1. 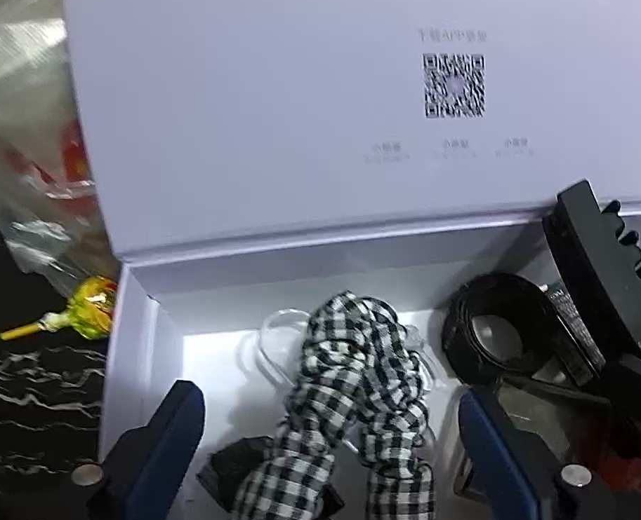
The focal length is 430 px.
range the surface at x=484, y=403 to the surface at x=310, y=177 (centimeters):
8.0
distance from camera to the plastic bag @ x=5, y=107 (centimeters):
10.6
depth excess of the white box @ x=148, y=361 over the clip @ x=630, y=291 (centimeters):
3.9
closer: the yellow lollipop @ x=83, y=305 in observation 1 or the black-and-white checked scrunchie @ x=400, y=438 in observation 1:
black-and-white checked scrunchie
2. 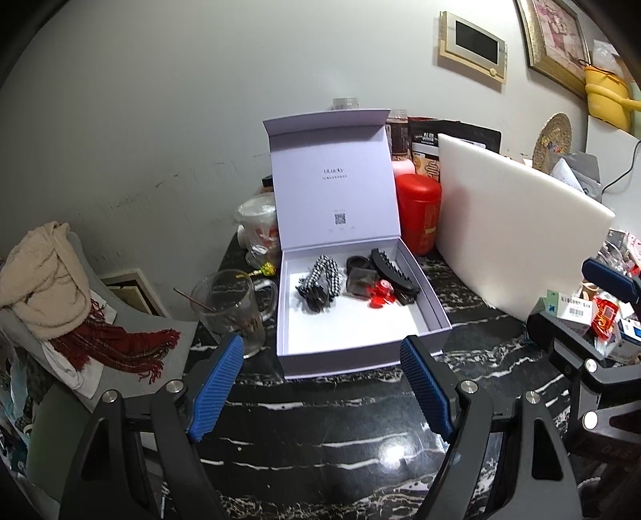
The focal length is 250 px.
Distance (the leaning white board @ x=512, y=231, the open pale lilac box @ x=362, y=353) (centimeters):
28.5
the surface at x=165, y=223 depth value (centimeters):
64.8
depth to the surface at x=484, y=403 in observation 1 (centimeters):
10.1
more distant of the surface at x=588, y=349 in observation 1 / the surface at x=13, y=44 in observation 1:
surface at x=588, y=349 in observation 1
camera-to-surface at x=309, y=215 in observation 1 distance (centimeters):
13.2
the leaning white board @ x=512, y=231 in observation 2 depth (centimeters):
28.1
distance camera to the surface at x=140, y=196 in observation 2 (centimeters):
58.1
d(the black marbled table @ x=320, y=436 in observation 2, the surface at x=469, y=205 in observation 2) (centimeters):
40.8
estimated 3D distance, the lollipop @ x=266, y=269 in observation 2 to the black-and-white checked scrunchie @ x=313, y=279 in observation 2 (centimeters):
13.2
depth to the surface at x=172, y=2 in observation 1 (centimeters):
10.0
